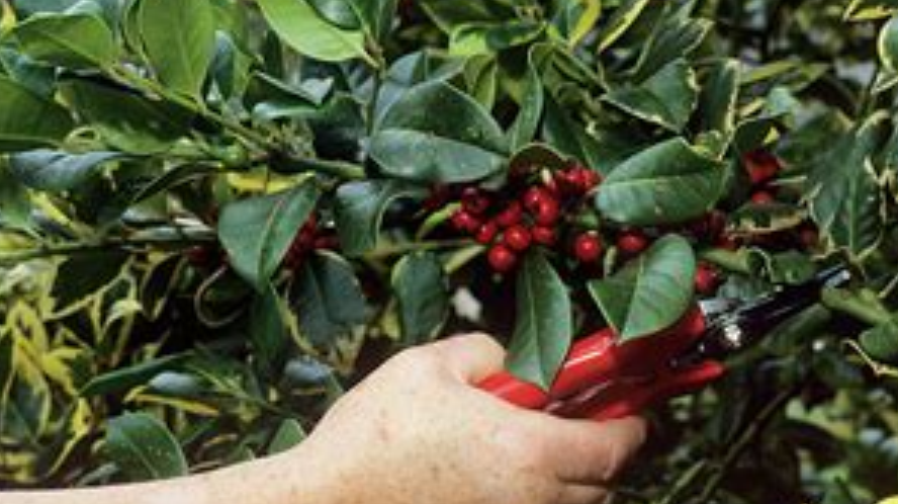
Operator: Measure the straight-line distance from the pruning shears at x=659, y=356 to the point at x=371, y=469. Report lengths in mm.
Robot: roughly 157 mm
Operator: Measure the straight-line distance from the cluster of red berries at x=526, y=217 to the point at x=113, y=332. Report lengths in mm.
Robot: roughly 350 mm
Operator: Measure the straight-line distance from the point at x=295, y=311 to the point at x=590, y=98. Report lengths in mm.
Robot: roughly 185 mm
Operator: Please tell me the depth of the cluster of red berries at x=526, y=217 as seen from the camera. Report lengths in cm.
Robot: 121.6 cm, roughly.
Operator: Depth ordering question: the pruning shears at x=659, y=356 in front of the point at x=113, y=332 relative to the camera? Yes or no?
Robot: yes
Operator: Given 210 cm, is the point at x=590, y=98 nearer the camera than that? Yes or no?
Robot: yes
